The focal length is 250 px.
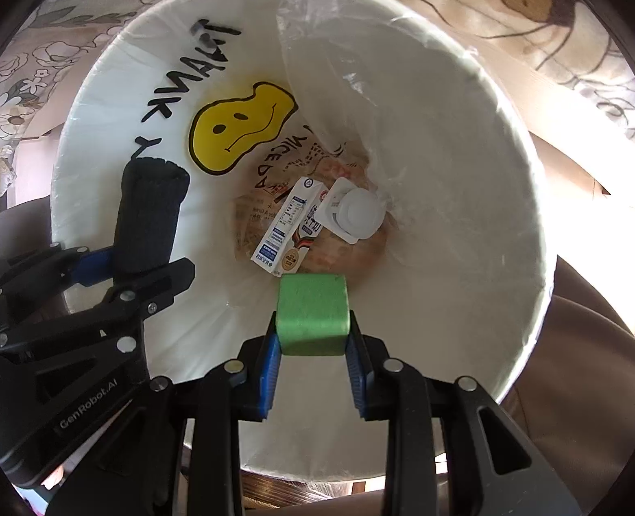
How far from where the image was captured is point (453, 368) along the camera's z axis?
9.9 cm

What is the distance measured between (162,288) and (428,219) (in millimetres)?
140

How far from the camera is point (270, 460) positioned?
0.12 m

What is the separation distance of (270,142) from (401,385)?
22.5 centimetres

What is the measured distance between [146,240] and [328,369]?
6.09 inches

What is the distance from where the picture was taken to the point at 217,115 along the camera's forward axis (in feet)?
0.49

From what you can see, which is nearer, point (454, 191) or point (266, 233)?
point (454, 191)

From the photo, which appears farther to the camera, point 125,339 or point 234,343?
point 234,343

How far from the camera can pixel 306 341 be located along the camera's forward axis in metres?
0.10

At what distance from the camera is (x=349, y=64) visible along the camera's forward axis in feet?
0.25

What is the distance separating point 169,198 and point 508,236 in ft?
0.41

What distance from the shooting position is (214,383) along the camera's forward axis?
67 mm

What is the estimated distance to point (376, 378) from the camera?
0.08 m

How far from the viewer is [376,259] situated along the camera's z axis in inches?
10.73

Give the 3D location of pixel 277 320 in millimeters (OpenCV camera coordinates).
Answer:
(-16, 25, 98)

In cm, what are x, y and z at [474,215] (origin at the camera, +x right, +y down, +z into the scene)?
(6.0, -1.6, 8.1)

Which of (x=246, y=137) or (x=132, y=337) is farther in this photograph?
(x=246, y=137)
